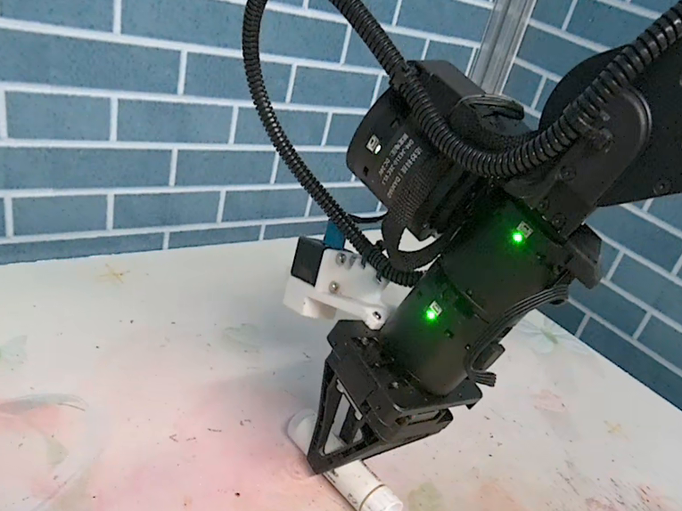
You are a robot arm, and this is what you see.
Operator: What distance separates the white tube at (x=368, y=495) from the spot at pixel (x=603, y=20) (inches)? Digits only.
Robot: 23.8
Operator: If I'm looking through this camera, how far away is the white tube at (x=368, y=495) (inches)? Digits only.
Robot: 14.9
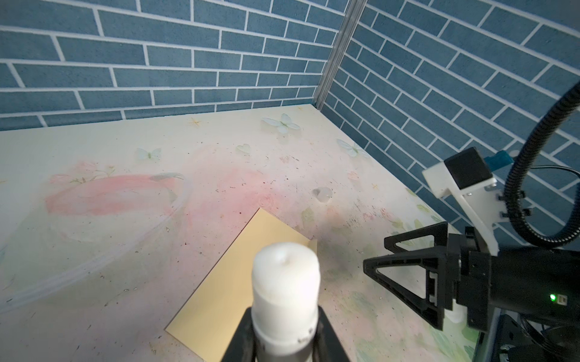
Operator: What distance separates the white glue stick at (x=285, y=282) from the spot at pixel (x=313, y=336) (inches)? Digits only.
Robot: 1.0
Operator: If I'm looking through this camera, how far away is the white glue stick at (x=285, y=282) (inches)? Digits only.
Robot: 2.7
